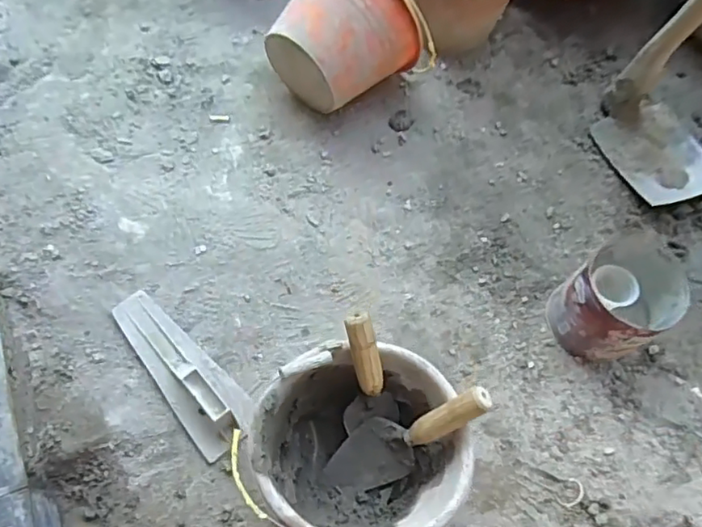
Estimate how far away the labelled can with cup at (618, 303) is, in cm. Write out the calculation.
Endpoints: (564, 349), (673, 255)
Physical span ≈ 23.6 cm
Span in pixels = √((673 − 564)² + (349 − 255)²) = 144 px
Focal length ≈ 600 px
Depth = focal length × physical span ÷ span in pixels = 600 × 23.6 ÷ 144 = 98.3 cm
